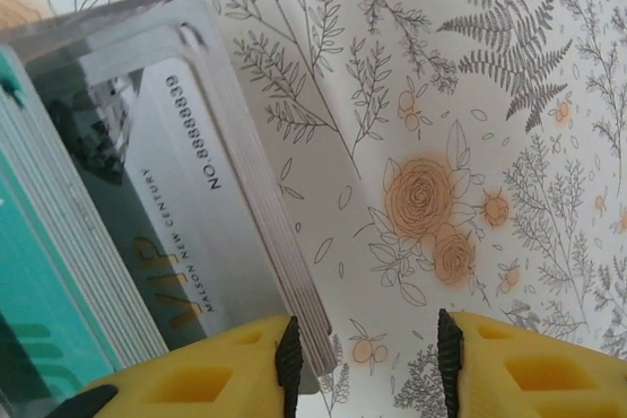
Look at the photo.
> To line the hand up with the teal card at (x=44, y=303), how far left or right, and how far up or down, in cm? A rough figure will do.
7cm to the left; 1cm up.
> Say the depth of the teal card at (x=44, y=303). (Unit: cm) A rough figure will do.
Around 9cm.
